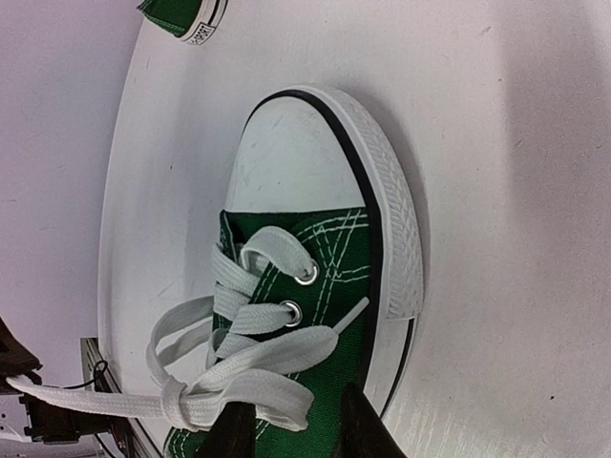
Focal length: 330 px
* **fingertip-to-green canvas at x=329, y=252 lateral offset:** right: 0.8 centimetres
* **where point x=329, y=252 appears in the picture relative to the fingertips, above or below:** above
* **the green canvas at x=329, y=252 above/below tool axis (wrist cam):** up: 3.4 centimetres
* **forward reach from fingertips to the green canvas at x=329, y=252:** 3.0 centimetres
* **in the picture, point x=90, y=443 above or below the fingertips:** below
